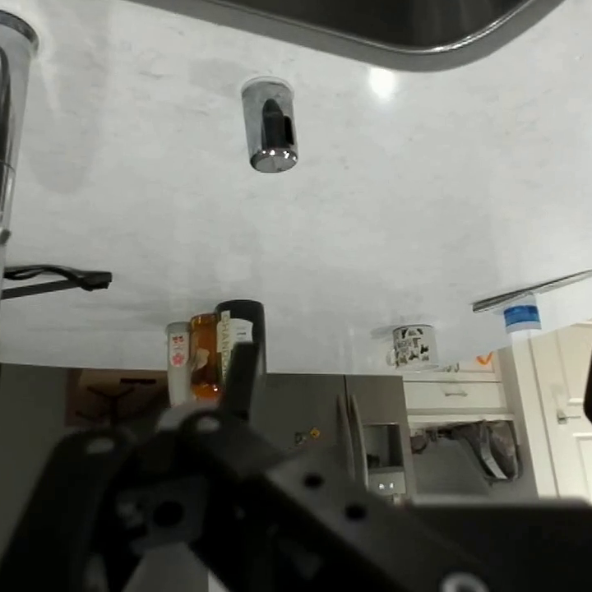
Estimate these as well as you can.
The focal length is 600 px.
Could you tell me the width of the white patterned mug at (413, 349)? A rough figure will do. 10 centimetres.
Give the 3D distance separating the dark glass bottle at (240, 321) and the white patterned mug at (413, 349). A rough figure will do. 42 centimetres.
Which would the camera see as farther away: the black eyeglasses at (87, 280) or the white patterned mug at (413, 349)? The white patterned mug.
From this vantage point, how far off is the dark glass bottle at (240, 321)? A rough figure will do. 107 centimetres.
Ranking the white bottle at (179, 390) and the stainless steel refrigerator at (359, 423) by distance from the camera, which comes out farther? The stainless steel refrigerator.
